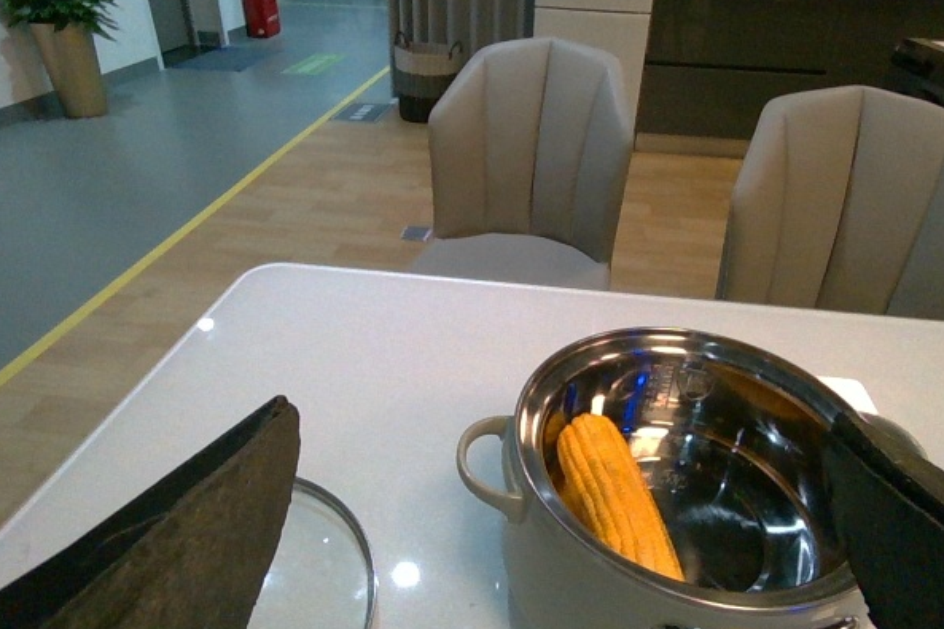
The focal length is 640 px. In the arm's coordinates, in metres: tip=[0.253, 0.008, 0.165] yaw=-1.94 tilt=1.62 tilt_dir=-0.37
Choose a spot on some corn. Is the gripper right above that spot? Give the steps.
Corn: pixel (616, 494)
Where the gripper would land: below the image
Gap right in the image ≈ 0.070 m
Gap up in the image ≈ 0.215 m
Image right, in the arm's axes = (cos(yaw), sin(yaw)) = (cos(-1.94), sin(-1.94)) = (-0.361, -0.933)
Image up, in the arm's axes = (-sin(yaw), cos(yaw)) = (0.933, -0.361)
Move = gap right × image right + gap up × image up = 0.070 × (-0.361, -0.933) + 0.215 × (0.933, -0.361) = (0.175, -0.143) m
New position = tip + move = (0.253, 0.008) + (0.175, -0.143) = (0.428, -0.135) m
Length of the move = √(0.175² + (-0.143)²) = 0.226 m
Lined up (within 0.02 m)? 0.226 ≥ 0.02, so no
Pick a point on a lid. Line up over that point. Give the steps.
Lid: pixel (319, 586)
Where the gripper would land: below the image
Gap right in the image ≈ -0.128 m
Gap up in the image ≈ 0.224 m
Image right, in the arm's axes = (cos(yaw), sin(yaw)) = (cos(-1.94), sin(-1.94)) = (-0.361, -0.933)
Image up, in the arm's axes = (-sin(yaw), cos(yaw)) = (0.933, -0.361)
Move = gap right × image right + gap up × image up = -0.128 × (-0.361, -0.933) + 0.224 × (0.933, -0.361) = (0.255, 0.039) m
New position = tip + move = (0.253, 0.008) + (0.255, 0.039) = (0.508, 0.047) m
Length of the move = √(0.255² + 0.039²) = 0.258 m
Lined up before moving (within 0.02 m)? 0.258 ≥ 0.02, so no
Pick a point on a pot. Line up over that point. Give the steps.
Pot: pixel (550, 601)
Where the gripper would land: below the image
Gap right in the image ≈ 0.028 m
Gap up in the image ≈ 0.169 m
Image right, in the arm's axes = (cos(yaw), sin(yaw)) = (cos(-1.94), sin(-1.94)) = (-0.361, -0.933)
Image up, in the arm's axes = (-sin(yaw), cos(yaw)) = (0.933, -0.361)
Move = gap right × image right + gap up × image up = 0.028 × (-0.361, -0.933) + 0.169 × (0.933, -0.361) = (0.148, -0.087) m
New position = tip + move = (0.253, 0.008) + (0.148, -0.087) = (0.401, -0.079) m
Length of the move = √(0.148² + (-0.087)²) = 0.172 m
Lined up before moving (within 0.02 m)? 0.172 ≥ 0.02, so no
